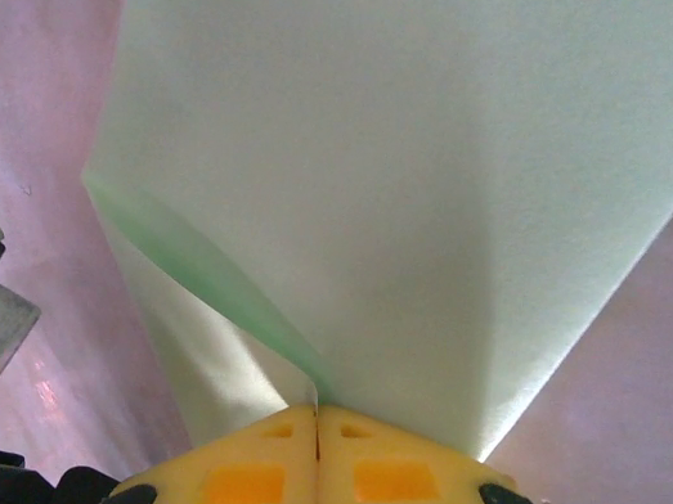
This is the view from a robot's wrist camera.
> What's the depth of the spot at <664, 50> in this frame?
0.052m
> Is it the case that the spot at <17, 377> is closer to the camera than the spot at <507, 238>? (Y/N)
N
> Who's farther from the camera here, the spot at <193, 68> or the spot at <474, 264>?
The spot at <193, 68>
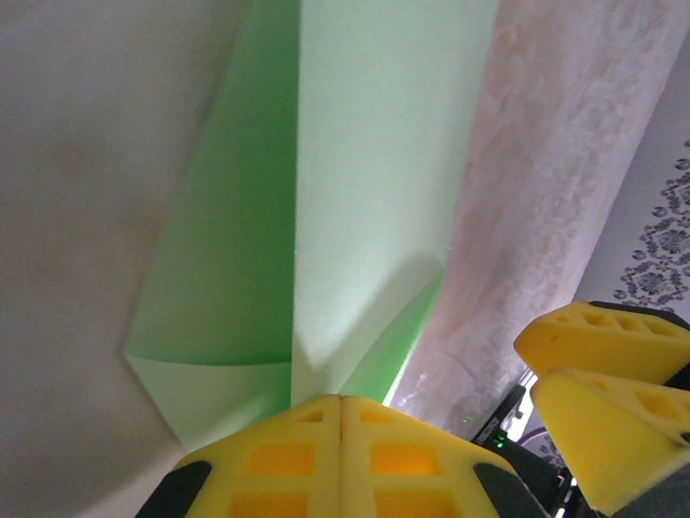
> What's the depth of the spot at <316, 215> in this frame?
0.091m
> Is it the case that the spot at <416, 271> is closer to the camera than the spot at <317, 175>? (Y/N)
N
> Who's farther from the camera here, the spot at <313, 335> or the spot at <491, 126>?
The spot at <491, 126>
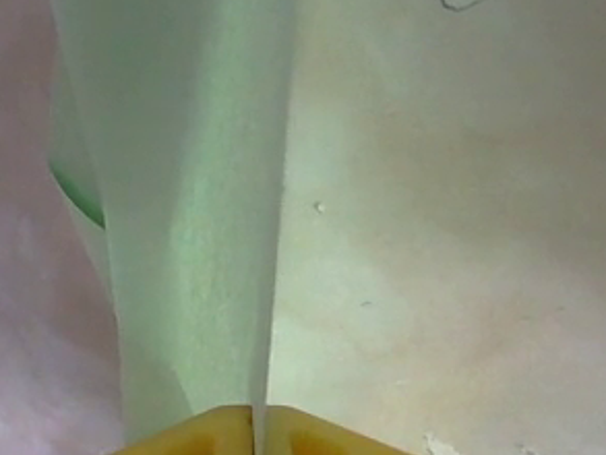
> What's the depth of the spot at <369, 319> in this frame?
0.130m
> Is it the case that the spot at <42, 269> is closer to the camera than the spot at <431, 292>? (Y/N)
N
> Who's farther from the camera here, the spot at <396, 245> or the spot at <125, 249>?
The spot at <125, 249>
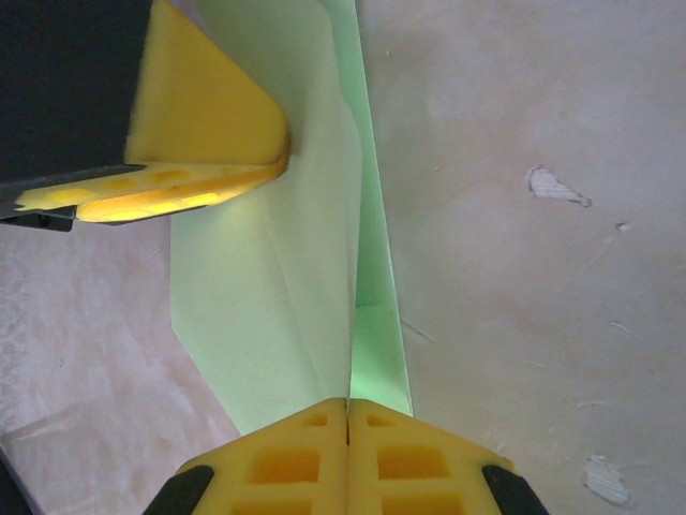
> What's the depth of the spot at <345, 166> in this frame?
0.110m
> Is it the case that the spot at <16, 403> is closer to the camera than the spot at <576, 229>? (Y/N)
N
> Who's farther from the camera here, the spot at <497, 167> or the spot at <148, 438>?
The spot at <148, 438>
